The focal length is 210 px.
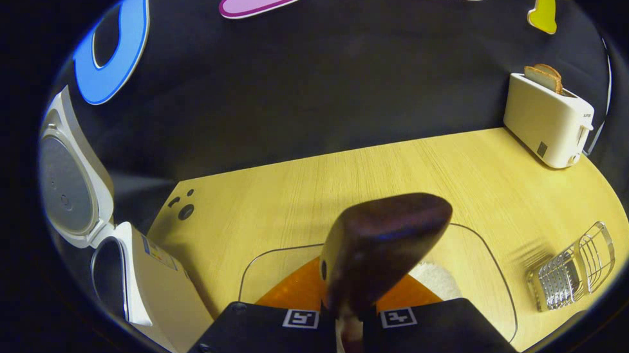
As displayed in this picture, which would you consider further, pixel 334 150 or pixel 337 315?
pixel 334 150

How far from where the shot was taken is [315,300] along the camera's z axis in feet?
0.281

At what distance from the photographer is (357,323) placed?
72 millimetres

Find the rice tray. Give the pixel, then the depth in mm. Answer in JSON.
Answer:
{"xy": [494, 278], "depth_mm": 150}

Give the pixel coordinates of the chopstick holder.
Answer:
[570, 271]

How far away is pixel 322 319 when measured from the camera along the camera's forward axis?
6.8cm

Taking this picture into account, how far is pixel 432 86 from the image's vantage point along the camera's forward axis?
27.9cm

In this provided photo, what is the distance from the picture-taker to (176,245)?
0.343 metres

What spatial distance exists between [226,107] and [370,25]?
0.259 m

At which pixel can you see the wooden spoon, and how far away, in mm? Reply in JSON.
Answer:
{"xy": [381, 245], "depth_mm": 50}

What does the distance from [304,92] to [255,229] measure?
261mm

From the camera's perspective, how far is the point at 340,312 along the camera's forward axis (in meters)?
0.072

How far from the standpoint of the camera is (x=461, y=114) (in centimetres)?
32.4

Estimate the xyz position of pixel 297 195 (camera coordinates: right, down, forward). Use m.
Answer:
(-0.031, 0.038, 0.365)

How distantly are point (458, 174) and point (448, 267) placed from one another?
0.187 meters

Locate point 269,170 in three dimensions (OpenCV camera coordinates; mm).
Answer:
(-98, -13, 442)

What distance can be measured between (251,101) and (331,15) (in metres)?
0.191

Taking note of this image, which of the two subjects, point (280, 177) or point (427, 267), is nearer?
point (427, 267)

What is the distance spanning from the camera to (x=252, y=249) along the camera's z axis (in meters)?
0.300
